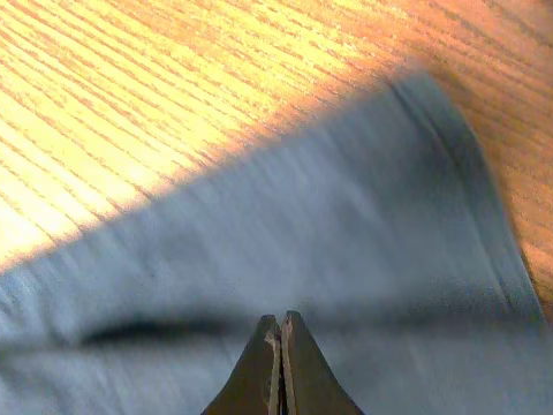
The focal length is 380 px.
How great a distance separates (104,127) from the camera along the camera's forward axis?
0.181m

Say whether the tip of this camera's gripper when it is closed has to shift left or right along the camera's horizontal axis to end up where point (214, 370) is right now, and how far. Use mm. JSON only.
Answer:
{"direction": "left", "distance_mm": 30}

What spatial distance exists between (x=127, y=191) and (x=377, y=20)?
13.9 centimetres

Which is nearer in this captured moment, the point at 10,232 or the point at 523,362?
the point at 523,362

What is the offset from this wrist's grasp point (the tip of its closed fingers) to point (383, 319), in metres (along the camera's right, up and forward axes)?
(0.048, -0.017, 0.075)

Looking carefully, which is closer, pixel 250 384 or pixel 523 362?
pixel 250 384

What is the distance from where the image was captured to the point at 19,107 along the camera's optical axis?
0.614 feet

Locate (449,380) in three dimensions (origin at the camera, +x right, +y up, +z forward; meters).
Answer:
(0.079, -0.078, 0.168)

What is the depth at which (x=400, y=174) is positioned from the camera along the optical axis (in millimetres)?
163

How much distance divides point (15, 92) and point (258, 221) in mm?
139

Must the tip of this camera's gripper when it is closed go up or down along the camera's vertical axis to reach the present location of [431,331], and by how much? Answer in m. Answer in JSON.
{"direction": "down", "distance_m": 0.021}

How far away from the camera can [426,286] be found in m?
0.166

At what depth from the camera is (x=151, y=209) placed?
0.181 meters

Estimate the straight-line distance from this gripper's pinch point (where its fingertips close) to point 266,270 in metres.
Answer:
0.081

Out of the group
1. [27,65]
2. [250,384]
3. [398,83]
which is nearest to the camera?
[250,384]

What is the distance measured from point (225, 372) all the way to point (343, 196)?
0.104 meters

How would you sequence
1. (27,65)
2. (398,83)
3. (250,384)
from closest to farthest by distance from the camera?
(250,384)
(398,83)
(27,65)

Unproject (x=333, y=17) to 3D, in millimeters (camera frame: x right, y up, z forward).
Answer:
(25, 82, 161)

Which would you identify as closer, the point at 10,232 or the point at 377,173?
the point at 377,173

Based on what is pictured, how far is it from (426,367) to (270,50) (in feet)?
0.523

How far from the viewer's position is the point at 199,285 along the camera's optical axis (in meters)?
0.181

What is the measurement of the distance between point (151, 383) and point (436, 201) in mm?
165

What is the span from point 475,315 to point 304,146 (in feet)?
0.347

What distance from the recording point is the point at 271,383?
0.206 ft

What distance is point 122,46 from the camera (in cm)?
17.6

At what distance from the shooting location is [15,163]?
19.0cm

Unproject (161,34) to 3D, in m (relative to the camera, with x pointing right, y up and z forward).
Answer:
(-0.053, 0.081, 0.173)
